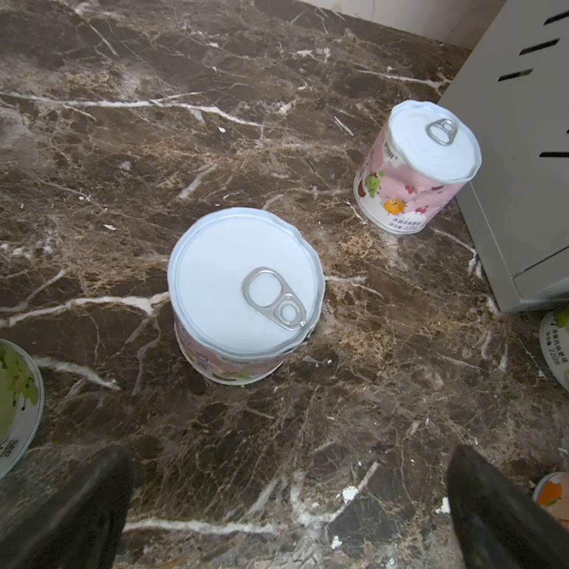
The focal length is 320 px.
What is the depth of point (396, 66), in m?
0.376
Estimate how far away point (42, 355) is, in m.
0.172
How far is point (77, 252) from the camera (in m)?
0.198
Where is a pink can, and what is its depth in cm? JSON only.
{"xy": [423, 159], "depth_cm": 22.2}
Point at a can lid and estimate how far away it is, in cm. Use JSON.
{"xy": [246, 273], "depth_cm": 15.3}
